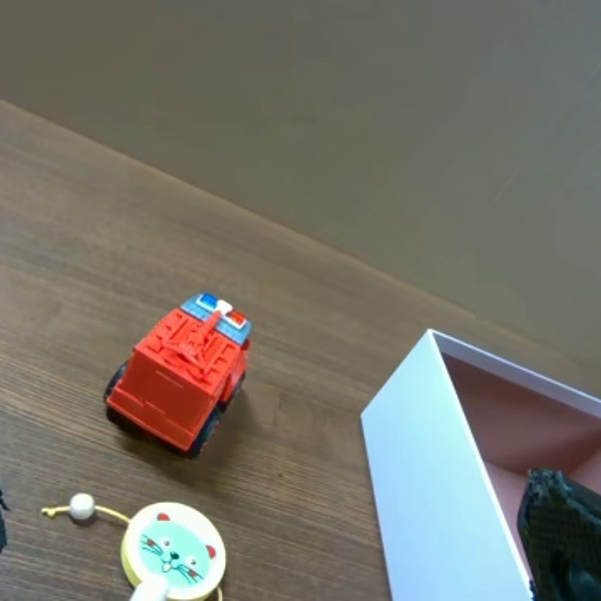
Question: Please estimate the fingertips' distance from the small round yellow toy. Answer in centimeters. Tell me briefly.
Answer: approx 18.6 centimeters

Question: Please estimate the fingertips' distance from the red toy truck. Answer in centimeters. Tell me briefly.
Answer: approx 18.0 centimeters

